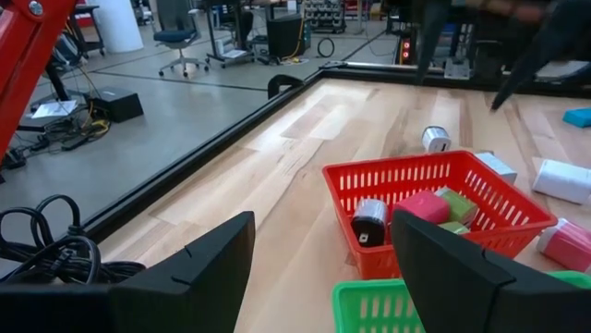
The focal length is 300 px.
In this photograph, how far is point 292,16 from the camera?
170.87 inches

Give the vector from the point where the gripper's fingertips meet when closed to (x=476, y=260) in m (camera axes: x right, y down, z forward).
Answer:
(0.030, 0.002, -0.042)

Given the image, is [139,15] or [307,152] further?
[139,15]

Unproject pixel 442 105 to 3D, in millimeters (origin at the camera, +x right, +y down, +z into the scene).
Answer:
(276, -121, 568)

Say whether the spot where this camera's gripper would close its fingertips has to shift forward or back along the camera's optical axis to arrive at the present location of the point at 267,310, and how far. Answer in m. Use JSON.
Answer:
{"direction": "forward", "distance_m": 0.119}

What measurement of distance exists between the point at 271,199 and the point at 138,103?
298.5 cm

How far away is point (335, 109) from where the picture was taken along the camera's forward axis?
0.57m

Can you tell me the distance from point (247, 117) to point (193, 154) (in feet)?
0.44

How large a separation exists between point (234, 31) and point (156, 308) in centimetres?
478.0

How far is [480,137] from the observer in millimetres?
452

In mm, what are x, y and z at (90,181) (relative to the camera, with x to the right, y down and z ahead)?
(-1316, 79, 1883)

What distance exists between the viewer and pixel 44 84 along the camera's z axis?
3.43 m

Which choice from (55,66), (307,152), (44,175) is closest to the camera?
(307,152)

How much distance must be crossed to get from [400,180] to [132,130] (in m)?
2.68

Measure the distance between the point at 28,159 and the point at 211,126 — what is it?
1.34 metres

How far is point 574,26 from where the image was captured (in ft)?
0.63

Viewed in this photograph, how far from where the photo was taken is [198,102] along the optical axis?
3020 mm

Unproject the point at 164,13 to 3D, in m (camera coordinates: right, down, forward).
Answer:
(-1.520, -1.777, 3.382)

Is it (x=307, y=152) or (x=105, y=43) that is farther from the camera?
(x=105, y=43)

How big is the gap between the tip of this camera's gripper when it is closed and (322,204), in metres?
0.23

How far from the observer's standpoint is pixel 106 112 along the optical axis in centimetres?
273.1

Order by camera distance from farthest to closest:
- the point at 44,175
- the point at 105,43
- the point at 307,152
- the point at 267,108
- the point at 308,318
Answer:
the point at 105,43 → the point at 44,175 → the point at 267,108 → the point at 307,152 → the point at 308,318

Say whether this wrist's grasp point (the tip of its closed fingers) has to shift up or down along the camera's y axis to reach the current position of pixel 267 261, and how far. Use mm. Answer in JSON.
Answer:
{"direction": "down", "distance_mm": 64}

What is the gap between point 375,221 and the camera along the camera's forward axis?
0.26 meters

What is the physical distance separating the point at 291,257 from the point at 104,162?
7.426 feet

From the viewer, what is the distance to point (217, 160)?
0.42 meters

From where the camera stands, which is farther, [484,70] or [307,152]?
[484,70]
